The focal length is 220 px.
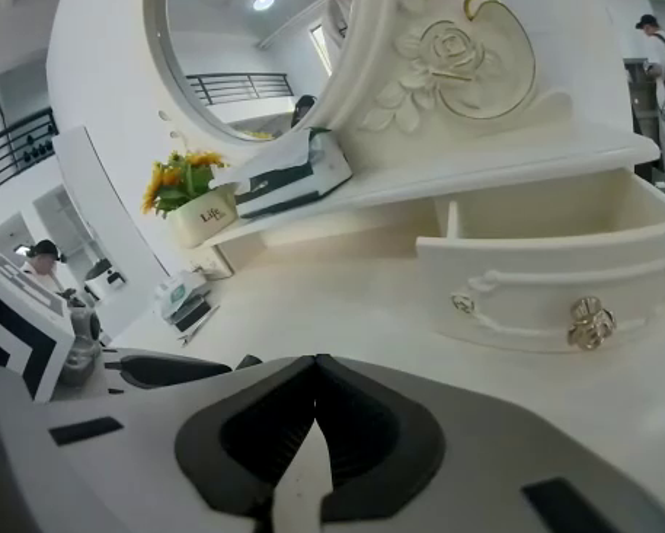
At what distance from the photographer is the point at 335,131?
0.838ft

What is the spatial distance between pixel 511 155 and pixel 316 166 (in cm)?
17.5

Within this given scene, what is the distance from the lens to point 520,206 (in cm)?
13.1

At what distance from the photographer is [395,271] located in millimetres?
227

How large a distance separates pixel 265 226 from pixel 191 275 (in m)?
0.24

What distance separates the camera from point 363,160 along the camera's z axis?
0.909ft

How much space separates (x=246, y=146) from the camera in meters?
0.34

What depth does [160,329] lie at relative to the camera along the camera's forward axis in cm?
35.1

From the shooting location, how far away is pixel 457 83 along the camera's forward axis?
0.557ft

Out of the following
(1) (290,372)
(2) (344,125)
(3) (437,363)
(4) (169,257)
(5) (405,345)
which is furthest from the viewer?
(4) (169,257)

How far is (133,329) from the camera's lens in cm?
41.6

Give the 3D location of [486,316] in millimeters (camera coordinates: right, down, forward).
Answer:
(84, 28, 108)

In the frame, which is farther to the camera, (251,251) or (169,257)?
(169,257)

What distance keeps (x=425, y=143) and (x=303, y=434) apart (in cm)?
29.3

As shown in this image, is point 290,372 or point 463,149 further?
point 463,149

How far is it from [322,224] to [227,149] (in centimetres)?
23.1

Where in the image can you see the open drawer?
(562, 262)

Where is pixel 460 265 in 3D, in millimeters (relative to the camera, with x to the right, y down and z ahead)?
(64, 0, 103)
